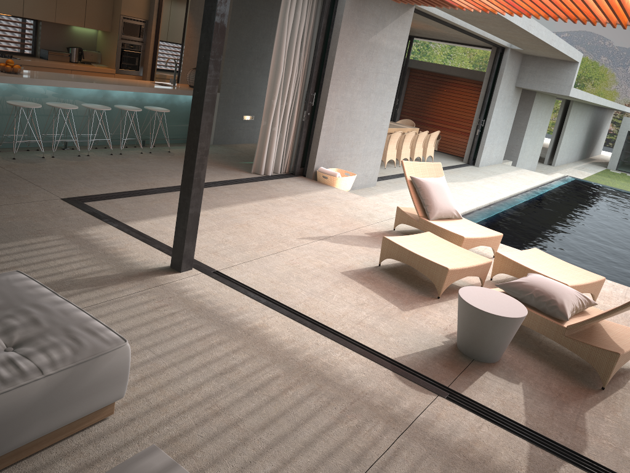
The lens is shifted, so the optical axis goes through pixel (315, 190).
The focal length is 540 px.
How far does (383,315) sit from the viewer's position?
4165 millimetres

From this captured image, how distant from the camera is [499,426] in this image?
302cm

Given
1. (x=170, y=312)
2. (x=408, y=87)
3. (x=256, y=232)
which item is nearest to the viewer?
(x=170, y=312)

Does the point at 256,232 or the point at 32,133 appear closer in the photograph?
the point at 256,232

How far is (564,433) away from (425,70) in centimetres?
1672

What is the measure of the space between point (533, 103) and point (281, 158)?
42.3ft

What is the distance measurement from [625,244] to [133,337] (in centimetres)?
887

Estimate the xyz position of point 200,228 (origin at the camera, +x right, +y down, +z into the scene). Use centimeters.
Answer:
(-111, 36, 530)

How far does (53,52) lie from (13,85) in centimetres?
289

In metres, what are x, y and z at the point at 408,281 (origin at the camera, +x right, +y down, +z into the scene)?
(0.85, 0.83, 4.94)

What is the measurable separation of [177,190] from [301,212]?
4.85ft

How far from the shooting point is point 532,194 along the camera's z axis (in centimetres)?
1255

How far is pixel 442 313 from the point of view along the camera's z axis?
4401 mm

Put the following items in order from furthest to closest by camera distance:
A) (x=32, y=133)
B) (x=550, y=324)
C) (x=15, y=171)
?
1. (x=32, y=133)
2. (x=15, y=171)
3. (x=550, y=324)

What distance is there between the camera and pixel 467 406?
315cm

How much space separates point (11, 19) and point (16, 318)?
8083mm

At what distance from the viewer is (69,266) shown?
3941 mm

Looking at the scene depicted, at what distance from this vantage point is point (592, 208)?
40.0ft

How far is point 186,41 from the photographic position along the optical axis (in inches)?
376

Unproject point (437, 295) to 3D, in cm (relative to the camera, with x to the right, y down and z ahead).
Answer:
(107, 92, 475)

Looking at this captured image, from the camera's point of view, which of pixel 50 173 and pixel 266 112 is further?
pixel 266 112

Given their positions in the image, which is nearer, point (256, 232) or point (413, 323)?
point (413, 323)

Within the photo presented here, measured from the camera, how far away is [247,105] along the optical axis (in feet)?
32.4
